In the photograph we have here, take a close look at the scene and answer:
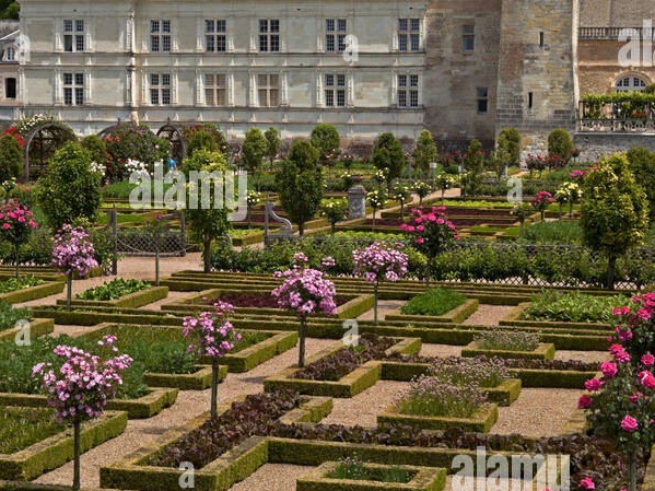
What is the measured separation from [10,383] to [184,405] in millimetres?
2242

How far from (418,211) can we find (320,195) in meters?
5.30

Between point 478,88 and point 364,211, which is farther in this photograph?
point 478,88

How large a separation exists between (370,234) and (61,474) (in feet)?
64.1

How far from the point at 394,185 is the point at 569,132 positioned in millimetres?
14553

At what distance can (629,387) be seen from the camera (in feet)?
40.5

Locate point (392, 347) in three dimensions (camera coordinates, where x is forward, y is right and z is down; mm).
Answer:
(19788, 970, 1550)

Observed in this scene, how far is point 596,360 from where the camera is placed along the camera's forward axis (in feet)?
63.2

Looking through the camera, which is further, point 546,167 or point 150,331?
point 546,167

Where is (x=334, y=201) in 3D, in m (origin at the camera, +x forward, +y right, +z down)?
(35.69, 0.17, -1.21)

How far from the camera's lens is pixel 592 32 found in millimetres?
62124

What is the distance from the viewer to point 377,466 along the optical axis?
43.5 feet

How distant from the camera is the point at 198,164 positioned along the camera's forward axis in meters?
27.9

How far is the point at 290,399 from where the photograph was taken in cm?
1630

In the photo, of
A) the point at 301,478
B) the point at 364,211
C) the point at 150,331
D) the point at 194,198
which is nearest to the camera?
the point at 301,478

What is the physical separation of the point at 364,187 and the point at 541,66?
19.0m

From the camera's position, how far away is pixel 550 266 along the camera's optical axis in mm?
26916

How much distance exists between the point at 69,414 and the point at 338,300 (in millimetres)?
11845

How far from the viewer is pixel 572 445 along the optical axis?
14136 millimetres

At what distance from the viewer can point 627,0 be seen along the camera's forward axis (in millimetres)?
65005

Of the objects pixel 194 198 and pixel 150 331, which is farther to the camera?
pixel 194 198

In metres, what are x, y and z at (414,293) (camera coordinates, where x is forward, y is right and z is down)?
(25.22, 1.68, 0.93)

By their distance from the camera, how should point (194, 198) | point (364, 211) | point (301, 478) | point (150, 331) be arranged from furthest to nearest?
point (364, 211), point (194, 198), point (150, 331), point (301, 478)
